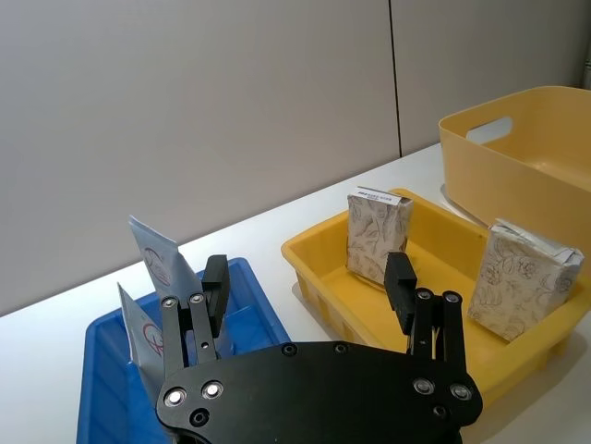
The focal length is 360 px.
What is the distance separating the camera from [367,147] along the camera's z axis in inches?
26.49

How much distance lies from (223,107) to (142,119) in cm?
10.9

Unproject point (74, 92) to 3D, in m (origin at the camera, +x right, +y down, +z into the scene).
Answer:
(-0.259, -0.153, 0.423)

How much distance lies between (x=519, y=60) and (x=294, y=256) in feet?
2.166

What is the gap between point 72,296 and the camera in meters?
0.515

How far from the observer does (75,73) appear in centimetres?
41.4

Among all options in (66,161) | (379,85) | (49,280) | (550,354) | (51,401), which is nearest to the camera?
(550,354)

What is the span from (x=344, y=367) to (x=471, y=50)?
0.713 m

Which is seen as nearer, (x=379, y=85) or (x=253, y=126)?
(x=253, y=126)

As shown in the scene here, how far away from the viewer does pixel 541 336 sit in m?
0.264

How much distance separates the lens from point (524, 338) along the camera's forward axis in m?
0.264

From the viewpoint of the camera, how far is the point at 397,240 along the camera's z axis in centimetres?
38.7

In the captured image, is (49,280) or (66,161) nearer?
(66,161)

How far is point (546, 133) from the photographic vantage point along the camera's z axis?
570 millimetres

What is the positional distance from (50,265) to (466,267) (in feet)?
1.798

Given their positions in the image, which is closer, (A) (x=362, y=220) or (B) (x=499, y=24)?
(A) (x=362, y=220)

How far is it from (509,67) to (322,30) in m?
0.438

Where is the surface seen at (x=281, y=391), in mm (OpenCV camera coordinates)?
(-4, 51, 110)

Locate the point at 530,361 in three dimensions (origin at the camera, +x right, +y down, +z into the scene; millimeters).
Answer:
(167, 98, 255)

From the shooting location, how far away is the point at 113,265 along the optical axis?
1.803ft

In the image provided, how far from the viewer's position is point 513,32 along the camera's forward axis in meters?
0.673

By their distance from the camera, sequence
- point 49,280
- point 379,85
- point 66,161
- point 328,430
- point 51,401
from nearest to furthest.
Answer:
point 328,430 < point 51,401 < point 66,161 < point 49,280 < point 379,85

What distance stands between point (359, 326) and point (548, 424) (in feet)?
0.540
